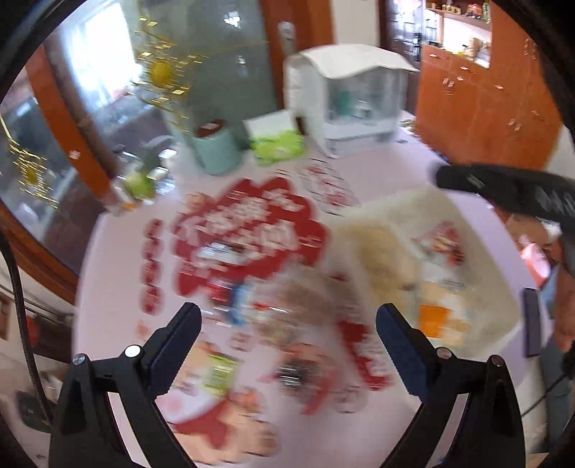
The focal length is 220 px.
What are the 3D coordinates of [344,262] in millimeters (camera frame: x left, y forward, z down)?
(-104, 383, 32)

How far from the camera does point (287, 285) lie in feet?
1.064

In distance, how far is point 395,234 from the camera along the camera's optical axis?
37.5 cm

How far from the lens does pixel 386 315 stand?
0.321 ft

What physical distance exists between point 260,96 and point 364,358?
68.4 cm

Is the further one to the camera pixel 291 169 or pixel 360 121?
pixel 291 169

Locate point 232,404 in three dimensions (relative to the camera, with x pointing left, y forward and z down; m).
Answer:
(0.082, 0.267, 0.245)

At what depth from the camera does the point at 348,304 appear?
0.340m

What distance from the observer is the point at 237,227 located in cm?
46.0

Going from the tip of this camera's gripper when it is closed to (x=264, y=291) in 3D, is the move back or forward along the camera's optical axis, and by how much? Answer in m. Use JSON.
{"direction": "forward", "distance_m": 0.215}

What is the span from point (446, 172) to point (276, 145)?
0.484 metres

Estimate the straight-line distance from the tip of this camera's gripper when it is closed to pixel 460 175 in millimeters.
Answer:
136

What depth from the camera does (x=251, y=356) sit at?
1.020ft

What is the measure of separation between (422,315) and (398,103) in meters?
0.526

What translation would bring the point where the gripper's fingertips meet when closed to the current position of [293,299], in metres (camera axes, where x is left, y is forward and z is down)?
(-0.010, 0.179, 0.044)

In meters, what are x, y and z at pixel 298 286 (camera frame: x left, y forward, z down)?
(-0.017, 0.320, 0.062)

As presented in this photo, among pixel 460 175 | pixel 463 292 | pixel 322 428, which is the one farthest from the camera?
pixel 463 292

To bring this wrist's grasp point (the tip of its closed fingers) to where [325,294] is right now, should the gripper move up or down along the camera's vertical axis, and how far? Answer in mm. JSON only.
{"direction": "down", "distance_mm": 38}

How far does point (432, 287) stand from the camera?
0.291 m

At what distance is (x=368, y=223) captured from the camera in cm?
37.1

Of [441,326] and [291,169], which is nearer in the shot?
[441,326]

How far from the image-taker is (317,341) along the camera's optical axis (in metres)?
0.314

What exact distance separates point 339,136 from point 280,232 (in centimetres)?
28.0

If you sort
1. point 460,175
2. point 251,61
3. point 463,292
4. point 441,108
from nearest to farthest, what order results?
point 460,175 → point 463,292 → point 251,61 → point 441,108

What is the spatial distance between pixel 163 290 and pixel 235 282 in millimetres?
160

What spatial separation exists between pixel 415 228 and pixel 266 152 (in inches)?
15.63

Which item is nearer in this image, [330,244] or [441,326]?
[441,326]
